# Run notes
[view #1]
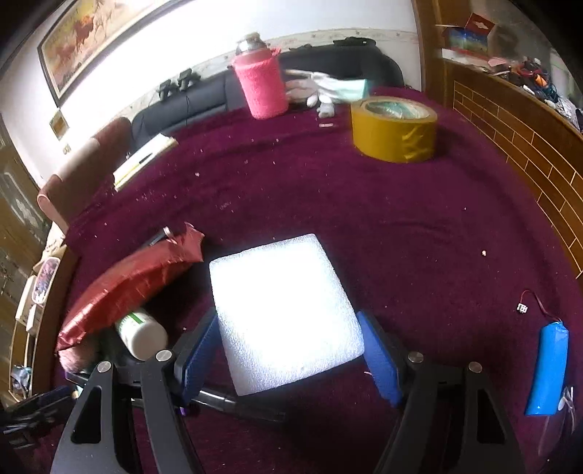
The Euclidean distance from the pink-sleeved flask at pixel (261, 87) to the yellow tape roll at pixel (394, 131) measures 0.28 meters.
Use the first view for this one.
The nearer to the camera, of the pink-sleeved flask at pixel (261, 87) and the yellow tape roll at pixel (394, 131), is the yellow tape roll.
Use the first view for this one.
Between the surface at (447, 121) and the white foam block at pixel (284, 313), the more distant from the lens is the surface at (447, 121).
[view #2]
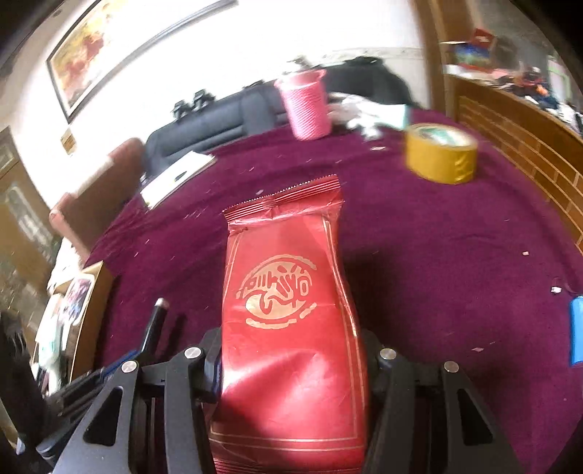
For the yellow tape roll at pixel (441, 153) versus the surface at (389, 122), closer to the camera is the yellow tape roll at pixel (441, 153).
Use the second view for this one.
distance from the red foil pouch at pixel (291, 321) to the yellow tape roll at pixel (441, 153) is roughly 0.27 meters
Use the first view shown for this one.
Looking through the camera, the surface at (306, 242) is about 0.14 meters away.
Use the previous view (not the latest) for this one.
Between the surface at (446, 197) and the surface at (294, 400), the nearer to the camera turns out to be the surface at (294, 400).
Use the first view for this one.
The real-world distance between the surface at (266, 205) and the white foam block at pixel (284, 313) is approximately 0.13 meters.
